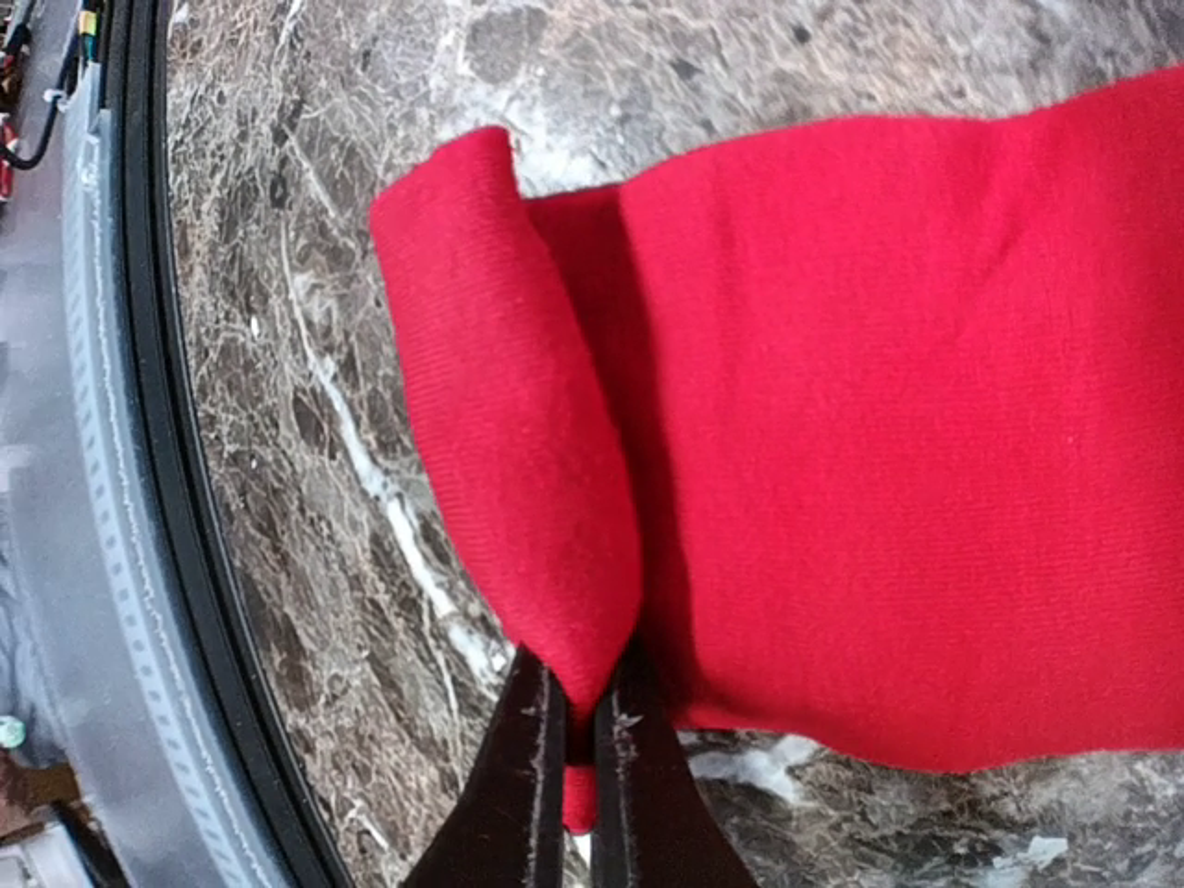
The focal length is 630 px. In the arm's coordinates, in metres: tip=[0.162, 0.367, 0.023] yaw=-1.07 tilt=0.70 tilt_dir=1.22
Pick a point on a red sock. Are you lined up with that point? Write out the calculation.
Red sock: at (844, 374)
Going straight down, the gripper lands at: (629, 635)
Error right in the image ≈ 0.031 m
Error up in the image ≈ 0.039 m
Image right, in the arm's axes = (cos(yaw), sin(yaw)) = (cos(-1.07), sin(-1.07)) = (0.480, -0.877)
Image up, in the arm's axes = (-sin(yaw), cos(yaw)) = (0.877, 0.480)
Move = error right × image right + error up × image up = 0.031 × (0.480, -0.877) + 0.039 × (0.877, 0.480) = (0.049, -0.008) m
Target = tip + move = (0.162, 0.367) + (0.049, -0.008) = (0.211, 0.359) m
Distance to move = √(0.049² + (-0.008)²) = 0.050 m
Lined up (within 0.02 m)? 0.050 ≥ 0.02, so no
